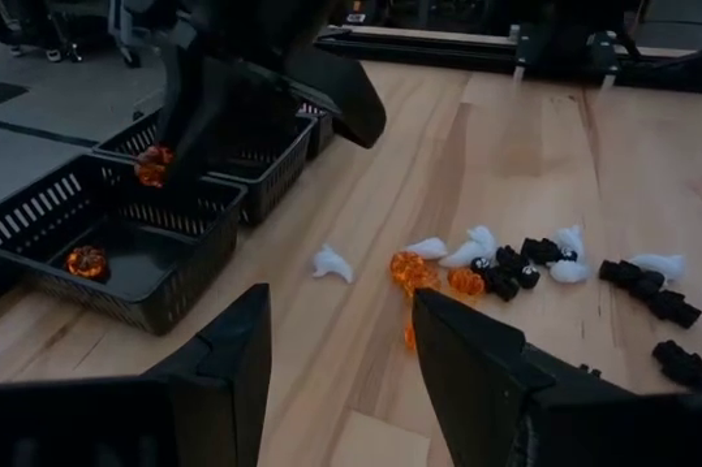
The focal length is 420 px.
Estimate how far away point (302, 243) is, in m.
0.317
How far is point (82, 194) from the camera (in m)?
0.326
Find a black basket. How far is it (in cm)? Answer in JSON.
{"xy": [163, 232], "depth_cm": 33.2}
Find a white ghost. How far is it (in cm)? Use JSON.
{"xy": [328, 263], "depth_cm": 29.0}
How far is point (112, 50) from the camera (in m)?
3.516
